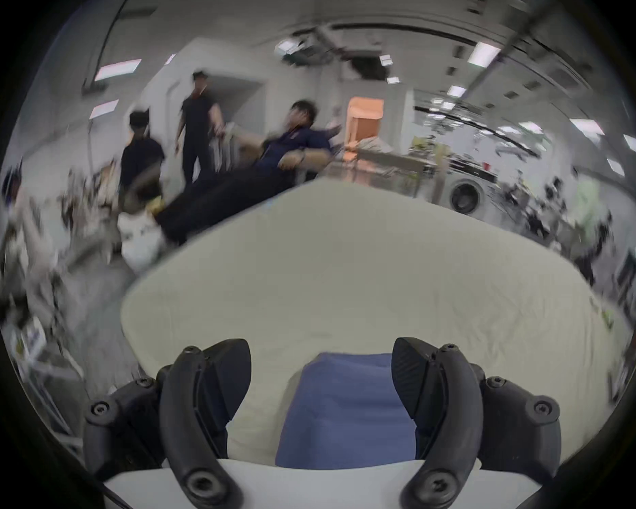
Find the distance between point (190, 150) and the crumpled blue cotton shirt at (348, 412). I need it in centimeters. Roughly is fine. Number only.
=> 258
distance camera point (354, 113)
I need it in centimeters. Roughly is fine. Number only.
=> 558
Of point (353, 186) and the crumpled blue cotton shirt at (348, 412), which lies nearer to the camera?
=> crumpled blue cotton shirt at (348, 412)
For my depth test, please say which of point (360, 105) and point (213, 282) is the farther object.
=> point (360, 105)
